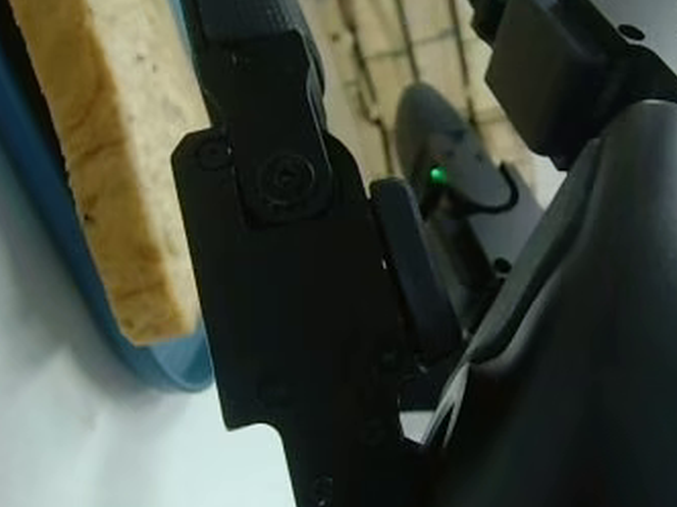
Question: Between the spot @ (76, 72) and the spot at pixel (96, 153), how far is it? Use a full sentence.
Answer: From the spot at pixel (96, 153) to the spot @ (76, 72) it is 2 centimeters.

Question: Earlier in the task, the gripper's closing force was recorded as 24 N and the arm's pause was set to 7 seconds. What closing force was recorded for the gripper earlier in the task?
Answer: The recorded closing force was 24 N.

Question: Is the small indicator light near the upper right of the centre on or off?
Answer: The small indicator light is on.

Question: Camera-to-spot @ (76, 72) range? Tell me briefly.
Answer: Measured from the camera, the spot @ (76, 72) is 15 centimeters away.

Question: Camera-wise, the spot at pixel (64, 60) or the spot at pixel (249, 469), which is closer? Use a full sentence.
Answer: From the camera's viewpoint, the closer of the spot at pixel (64, 60) and the spot at pixel (249, 469) is the spot at pixel (64, 60).

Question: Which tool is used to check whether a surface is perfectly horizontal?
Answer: A spirit level

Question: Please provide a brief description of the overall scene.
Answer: Dark mechanical parts, apparently belonging to a gripper, occupy the centre and right of the view, with a small green light glowing among them. On the left, a long tan piece with a porous look rests on a blue item above a pale surface. A tan area crossed by dark lines is visible at the top.

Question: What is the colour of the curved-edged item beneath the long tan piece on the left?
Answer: Blue

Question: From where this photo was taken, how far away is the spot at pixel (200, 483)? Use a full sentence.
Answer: The photo places the spot at pixel (200, 483) at a depth of 22 centimeters.

